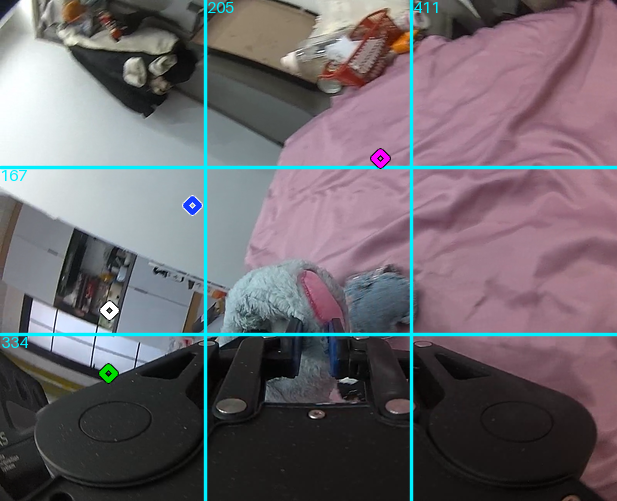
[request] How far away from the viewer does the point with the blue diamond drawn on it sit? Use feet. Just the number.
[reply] 4.7
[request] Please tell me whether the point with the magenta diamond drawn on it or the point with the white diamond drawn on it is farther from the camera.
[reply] point with the white diamond drawn on it
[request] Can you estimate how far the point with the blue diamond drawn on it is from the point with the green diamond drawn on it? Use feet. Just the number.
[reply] 7.7
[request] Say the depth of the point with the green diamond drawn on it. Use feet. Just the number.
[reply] 7.5
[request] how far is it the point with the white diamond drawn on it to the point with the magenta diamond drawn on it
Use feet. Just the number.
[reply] 8.9
